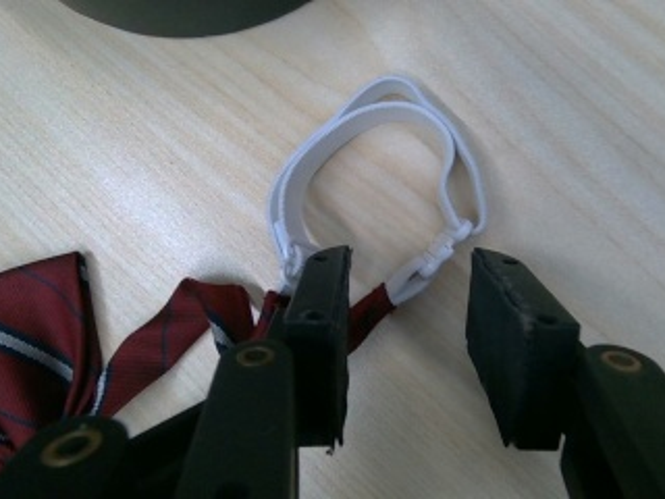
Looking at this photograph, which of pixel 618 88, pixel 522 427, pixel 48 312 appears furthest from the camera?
pixel 48 312

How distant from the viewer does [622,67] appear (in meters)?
0.11

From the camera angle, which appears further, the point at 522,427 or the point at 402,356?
the point at 402,356

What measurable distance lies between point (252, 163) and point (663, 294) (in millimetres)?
117

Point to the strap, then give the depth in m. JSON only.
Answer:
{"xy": [291, 184], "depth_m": 0.124}

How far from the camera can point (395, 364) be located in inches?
4.89

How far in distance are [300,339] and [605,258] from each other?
88mm

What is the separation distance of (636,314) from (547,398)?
0.06 m

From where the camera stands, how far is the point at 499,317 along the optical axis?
79mm

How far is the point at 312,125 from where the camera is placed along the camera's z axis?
12.7 cm

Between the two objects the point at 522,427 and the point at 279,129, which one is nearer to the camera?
the point at 522,427

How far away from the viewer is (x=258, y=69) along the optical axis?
129mm

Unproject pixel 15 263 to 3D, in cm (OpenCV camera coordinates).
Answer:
(-9.6, 0.4, 14.4)

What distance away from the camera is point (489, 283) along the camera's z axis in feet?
0.28

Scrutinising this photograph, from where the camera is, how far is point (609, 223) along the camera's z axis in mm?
113

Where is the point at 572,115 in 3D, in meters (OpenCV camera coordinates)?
(0.063, -0.035, 0.114)

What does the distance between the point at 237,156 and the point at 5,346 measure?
0.08m

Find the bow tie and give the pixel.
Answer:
(3,339)

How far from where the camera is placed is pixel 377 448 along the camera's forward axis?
126 millimetres
